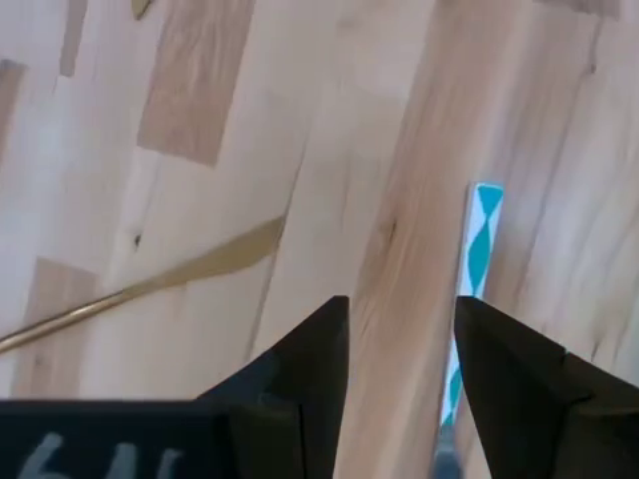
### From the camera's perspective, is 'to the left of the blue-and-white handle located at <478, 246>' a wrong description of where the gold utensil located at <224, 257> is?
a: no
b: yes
a

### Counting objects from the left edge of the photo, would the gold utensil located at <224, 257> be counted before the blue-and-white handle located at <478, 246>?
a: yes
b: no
a

